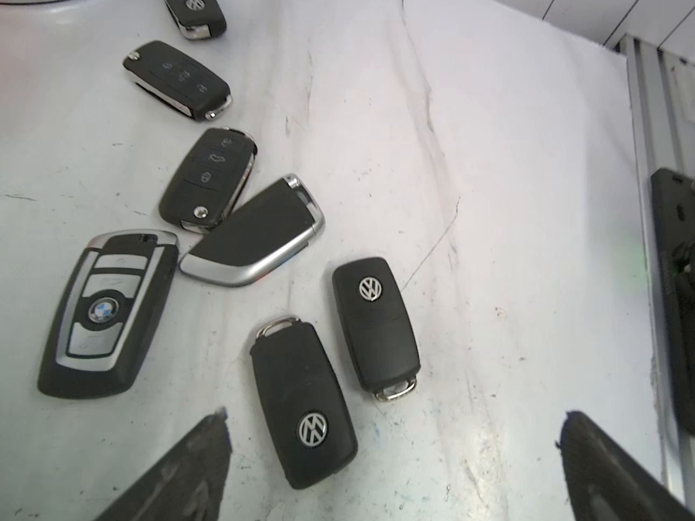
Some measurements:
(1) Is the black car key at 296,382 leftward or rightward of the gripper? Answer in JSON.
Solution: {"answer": "left"}
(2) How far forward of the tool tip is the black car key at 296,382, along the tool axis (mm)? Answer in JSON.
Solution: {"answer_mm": 52}
